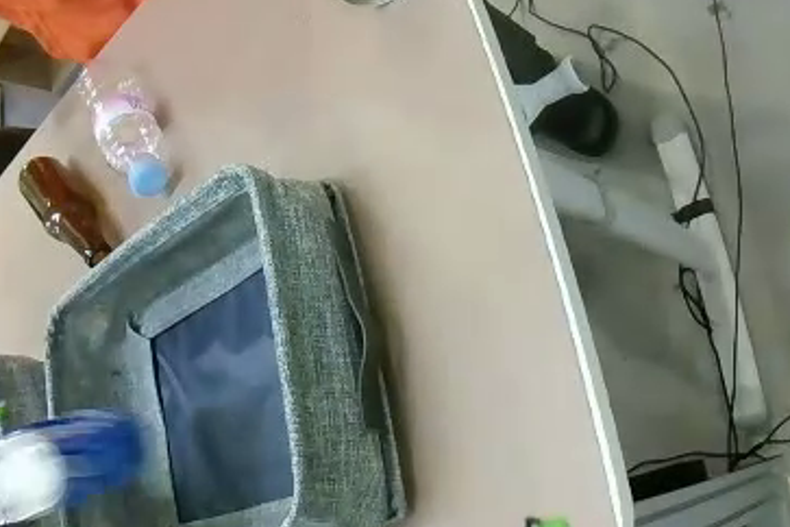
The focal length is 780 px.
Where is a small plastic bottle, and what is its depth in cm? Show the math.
Location: (125, 118)
Edge pixels: (96, 140), (156, 120)
Size in pixels = √((156 - 96)² + (140 - 120)²) = 63 px
Actual size ≈ 5.6 cm
Distance from the camera = focal length · actual size / size in pixels = 780 · 5.6 / 63 = 69.3 cm
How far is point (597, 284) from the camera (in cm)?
123.0
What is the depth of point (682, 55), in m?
1.144
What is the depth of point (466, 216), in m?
0.429
